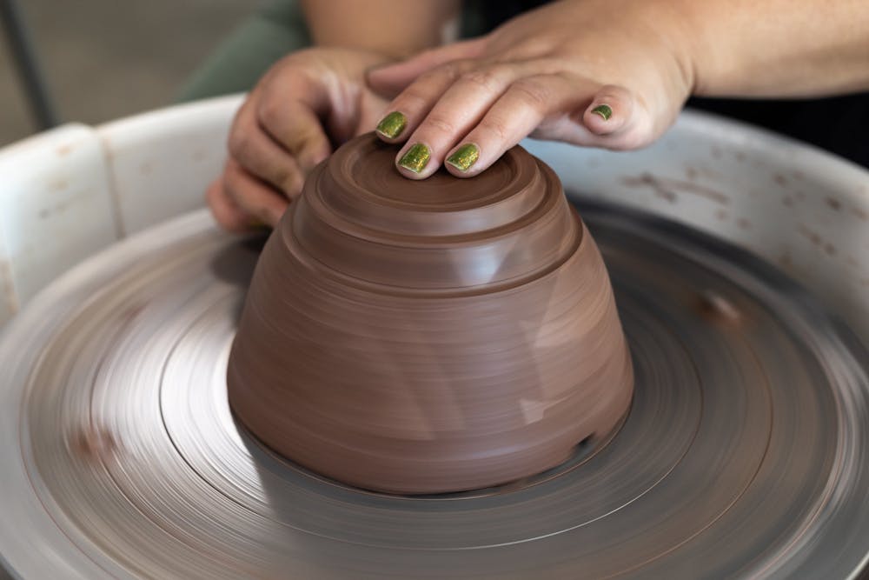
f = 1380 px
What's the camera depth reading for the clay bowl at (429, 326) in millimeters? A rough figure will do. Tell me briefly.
508 millimetres, roughly.
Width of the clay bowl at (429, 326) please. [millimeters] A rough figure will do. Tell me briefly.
About 145 millimetres.
